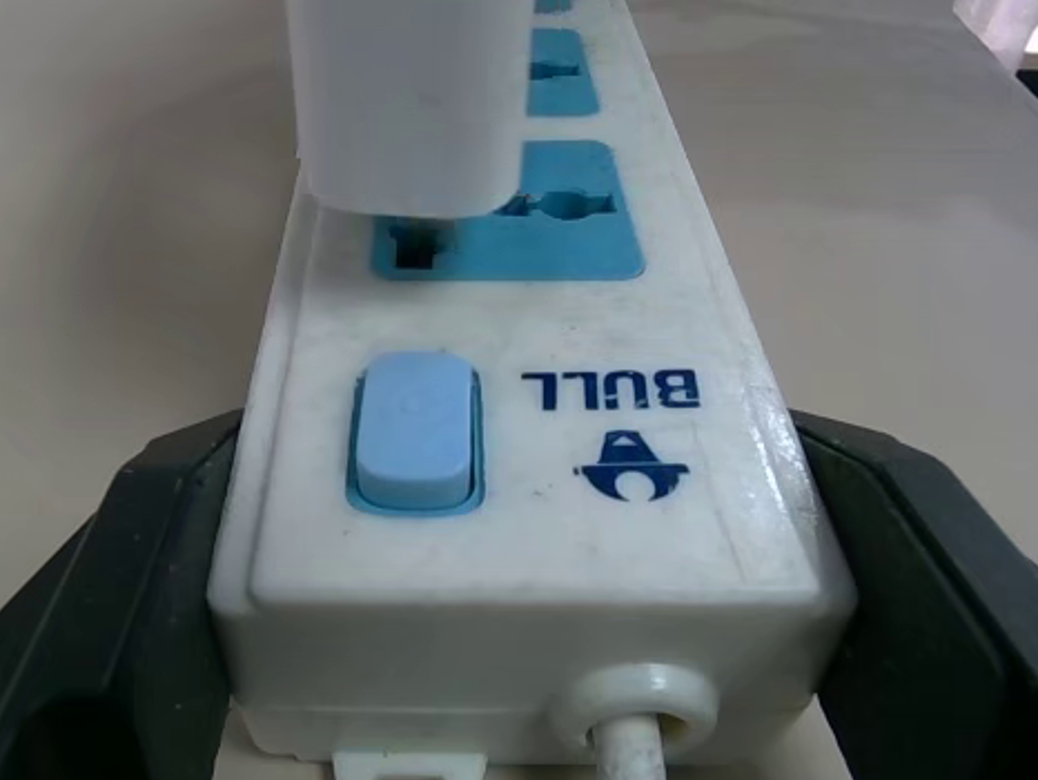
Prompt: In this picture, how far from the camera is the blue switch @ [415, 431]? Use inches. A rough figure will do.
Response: Approx. 3 inches.

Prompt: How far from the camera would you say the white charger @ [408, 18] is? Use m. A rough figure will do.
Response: Approx. 0.07 metres.

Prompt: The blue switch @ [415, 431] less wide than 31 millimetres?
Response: Yes.

